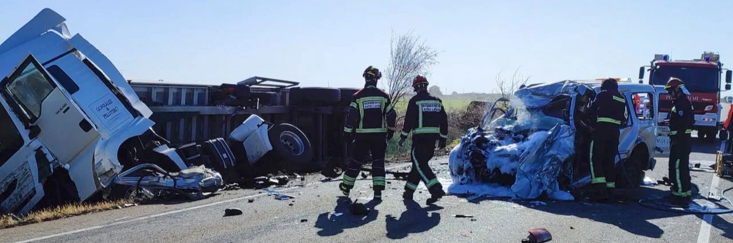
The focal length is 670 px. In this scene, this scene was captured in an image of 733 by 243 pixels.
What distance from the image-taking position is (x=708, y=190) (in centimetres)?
1014

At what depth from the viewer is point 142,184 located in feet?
28.4

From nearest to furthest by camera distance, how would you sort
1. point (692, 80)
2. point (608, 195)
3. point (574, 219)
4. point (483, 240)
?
1. point (483, 240)
2. point (574, 219)
3. point (608, 195)
4. point (692, 80)

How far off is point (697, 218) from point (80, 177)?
24.1 ft

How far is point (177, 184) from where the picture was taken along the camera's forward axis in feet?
28.8

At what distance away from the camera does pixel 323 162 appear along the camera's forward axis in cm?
1355

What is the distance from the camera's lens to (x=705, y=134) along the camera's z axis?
22140mm

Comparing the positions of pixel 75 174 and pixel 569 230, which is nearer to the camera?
pixel 569 230

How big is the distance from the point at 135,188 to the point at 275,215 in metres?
2.40

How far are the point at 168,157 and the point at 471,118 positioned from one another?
585 inches

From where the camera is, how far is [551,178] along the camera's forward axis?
872 cm

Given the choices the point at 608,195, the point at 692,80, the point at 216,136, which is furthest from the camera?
the point at 692,80

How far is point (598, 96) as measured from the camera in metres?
8.68

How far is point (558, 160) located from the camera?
343 inches

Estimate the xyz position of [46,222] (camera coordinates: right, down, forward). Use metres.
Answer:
(-3.42, 1.08, 7.24)

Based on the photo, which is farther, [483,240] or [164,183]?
[164,183]

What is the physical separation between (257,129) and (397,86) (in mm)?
14442

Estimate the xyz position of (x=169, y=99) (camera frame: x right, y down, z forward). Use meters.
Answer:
(-3.30, -0.37, 11.33)

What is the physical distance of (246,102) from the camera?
12.5m

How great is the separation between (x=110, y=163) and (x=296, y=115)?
17.6 ft

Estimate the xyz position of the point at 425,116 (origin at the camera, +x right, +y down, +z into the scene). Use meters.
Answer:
(0.77, -0.06, 8.62)

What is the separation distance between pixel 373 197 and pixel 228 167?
284cm

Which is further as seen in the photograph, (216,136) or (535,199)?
(216,136)
